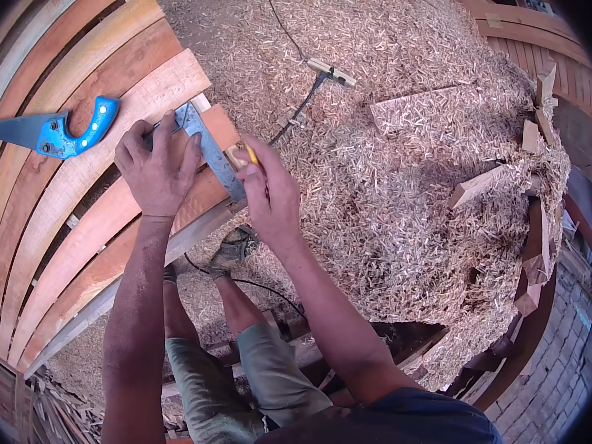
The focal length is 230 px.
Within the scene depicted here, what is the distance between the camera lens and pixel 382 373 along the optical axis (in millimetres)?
260

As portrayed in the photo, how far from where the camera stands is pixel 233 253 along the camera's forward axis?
78.8cm

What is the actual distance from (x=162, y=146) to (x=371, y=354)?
1.397 feet

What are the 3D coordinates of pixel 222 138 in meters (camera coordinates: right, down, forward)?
(-0.114, -0.131, 0.325)

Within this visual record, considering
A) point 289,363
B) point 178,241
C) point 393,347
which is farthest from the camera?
point 393,347

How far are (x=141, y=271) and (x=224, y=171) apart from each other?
203mm

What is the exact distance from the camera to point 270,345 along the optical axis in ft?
1.728

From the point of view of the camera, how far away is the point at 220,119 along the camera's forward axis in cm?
30.4

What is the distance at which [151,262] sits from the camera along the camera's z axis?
0.258 m

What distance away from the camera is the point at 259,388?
44.6 centimetres

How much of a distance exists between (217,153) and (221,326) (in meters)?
0.921

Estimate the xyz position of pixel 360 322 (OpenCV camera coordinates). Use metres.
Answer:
(0.103, 0.155, 0.320)

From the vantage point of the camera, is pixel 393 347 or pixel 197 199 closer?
pixel 197 199

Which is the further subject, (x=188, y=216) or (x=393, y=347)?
(x=393, y=347)

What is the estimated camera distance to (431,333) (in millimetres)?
606

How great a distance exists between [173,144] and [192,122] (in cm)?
4.4

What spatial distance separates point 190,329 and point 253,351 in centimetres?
24.2

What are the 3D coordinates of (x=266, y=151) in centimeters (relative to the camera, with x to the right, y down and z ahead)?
(-3.6, -8.9, 27.7)

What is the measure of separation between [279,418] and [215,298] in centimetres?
69.4

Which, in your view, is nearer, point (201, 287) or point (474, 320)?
point (474, 320)

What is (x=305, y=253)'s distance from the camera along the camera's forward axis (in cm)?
32.3

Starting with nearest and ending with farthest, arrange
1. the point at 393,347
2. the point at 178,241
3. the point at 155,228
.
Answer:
the point at 155,228, the point at 178,241, the point at 393,347

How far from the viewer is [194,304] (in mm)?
932
